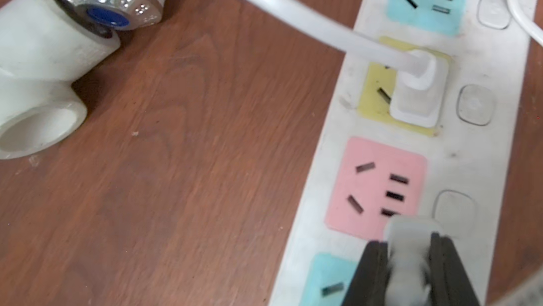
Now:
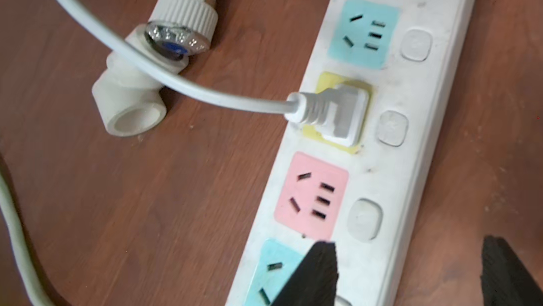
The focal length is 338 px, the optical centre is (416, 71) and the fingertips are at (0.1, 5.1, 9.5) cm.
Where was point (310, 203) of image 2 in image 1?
[378, 200]
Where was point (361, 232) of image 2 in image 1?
[453, 229]
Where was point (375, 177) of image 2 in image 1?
[462, 162]
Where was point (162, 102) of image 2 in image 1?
[80, 100]
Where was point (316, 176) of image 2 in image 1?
[382, 166]
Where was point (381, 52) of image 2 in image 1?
[455, 16]
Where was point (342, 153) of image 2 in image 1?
[417, 136]
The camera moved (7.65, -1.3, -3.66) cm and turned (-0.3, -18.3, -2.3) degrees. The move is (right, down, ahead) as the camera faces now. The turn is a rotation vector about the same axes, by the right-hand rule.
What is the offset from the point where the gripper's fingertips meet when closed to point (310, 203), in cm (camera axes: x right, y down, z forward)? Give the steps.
Same point in image 1: (378, 200)
Lens distortion: small
Corrected for the turn = (378, 200) rotated by (0.3, 18.3, 2.3) degrees = (482, 200)
Shift in x = 482 - 310 = 172 px
Pixels from centre = 482 - 416 = 66 px
Depth = (focal length * move right - pixels from centre * move ahead) / shift = (338 * 7.65 - 66 * (-3.66)) / 172 = (2585.7 - (-241.56)) / 172 = 2827.26 / 172 = 16.4 cm
Right of the camera ~ -5.1 cm
Down from the camera ~ 6.0 cm
Offset = (right, down, depth) - fingertips = (-5.1, 6.0, 16.4) - (0.1, 5.1, 9.5) = (-5.2, 0.9, 6.9) cm
Between the fingers? no
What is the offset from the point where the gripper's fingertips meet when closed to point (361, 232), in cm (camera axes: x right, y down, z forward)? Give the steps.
Same point in image 1: (453, 229)
Lens distortion: small
Corrected for the turn = (453, 229) rotated by (0.3, 18.3, 2.3) degrees = (563, 245)
Shift in x = 563 - 361 = 202 px
Pixels from centre = 563 - 416 = 147 px
Depth = (focal length * move right - pixels from centre * move ahead) / shift = (338 * 7.65 - 147 * (-3.66)) / 202 = (2585.7 - (-538.02)) / 202 = 3123.72 / 202 = 15.5 cm
Right of the camera ~ -2.5 cm
Down from the camera ~ 6.9 cm
Offset = (right, down, depth) - fingertips = (-2.5, 6.9, 15.5) - (0.1, 5.1, 9.5) = (-2.6, 1.8, 6.0) cm
Between the fingers? no
